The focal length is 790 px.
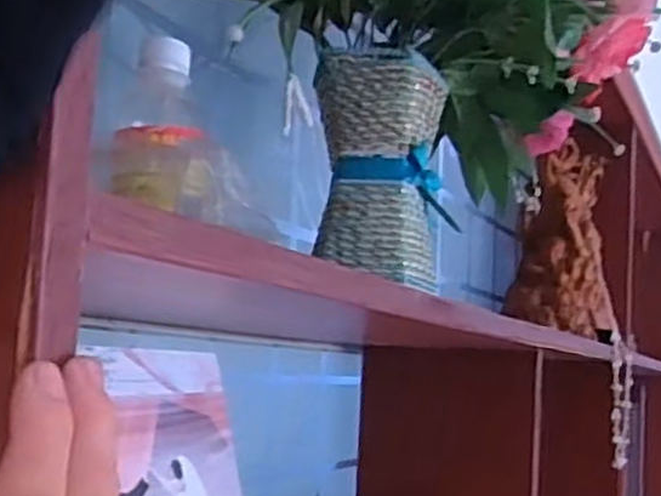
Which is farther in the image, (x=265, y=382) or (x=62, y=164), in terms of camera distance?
(x=265, y=382)

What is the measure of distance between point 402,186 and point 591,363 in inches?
28.54

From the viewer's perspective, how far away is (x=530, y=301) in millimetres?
1052

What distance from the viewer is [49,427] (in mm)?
242

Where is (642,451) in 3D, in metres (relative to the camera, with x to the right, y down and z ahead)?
(1.048, 0.683, 2.519)

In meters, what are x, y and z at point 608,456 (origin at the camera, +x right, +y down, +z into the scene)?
(0.412, 0.309, 1.115)

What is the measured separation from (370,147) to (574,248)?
60.6 cm

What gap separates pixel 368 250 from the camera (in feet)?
1.747

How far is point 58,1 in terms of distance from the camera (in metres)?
0.248

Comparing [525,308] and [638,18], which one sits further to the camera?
[525,308]

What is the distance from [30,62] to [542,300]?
88.6 centimetres

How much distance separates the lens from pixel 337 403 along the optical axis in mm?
1010

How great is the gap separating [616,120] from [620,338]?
35.7cm

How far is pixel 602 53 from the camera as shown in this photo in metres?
0.493

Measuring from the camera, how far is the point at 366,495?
3.334ft

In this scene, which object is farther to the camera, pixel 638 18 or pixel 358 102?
pixel 358 102

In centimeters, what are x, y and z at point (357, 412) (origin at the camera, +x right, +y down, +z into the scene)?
(3.7, 21.8, 102.7)

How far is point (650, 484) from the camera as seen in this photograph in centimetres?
259.5

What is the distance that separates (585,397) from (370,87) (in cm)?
79.4

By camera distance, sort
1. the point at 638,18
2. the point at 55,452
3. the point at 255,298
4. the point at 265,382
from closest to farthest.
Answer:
the point at 55,452 → the point at 638,18 → the point at 255,298 → the point at 265,382

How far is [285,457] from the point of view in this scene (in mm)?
964

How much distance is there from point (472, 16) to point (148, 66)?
0.216 meters

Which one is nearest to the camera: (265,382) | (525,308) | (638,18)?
(638,18)
